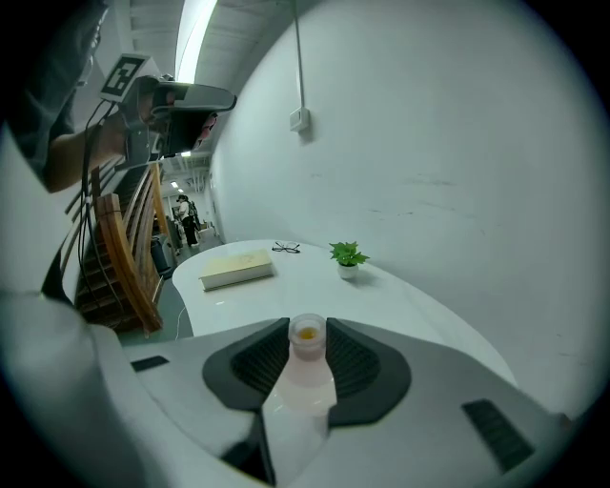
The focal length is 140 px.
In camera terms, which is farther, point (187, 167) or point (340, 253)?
point (187, 167)

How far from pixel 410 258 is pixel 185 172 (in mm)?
5561

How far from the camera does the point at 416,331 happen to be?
19.7cm

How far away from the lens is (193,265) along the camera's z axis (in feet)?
1.785

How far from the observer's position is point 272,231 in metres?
1.028

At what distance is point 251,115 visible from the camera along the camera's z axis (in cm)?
89.2

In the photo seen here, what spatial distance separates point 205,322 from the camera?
0.250 metres

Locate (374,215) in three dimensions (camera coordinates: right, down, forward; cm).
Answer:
(21.6, -9.5, 42.9)

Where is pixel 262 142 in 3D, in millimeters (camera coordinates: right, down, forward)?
(-301, -711, 843)

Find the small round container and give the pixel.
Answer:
(308, 345)

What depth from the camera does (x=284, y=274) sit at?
437 millimetres

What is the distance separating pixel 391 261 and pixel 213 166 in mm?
3822

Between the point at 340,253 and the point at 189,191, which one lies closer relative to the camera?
the point at 340,253

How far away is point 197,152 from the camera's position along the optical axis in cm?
256.7

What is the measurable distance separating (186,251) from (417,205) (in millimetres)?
4601

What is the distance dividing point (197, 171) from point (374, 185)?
5.187 metres

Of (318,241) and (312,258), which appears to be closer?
(312,258)

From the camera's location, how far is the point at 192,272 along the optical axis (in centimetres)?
48.3
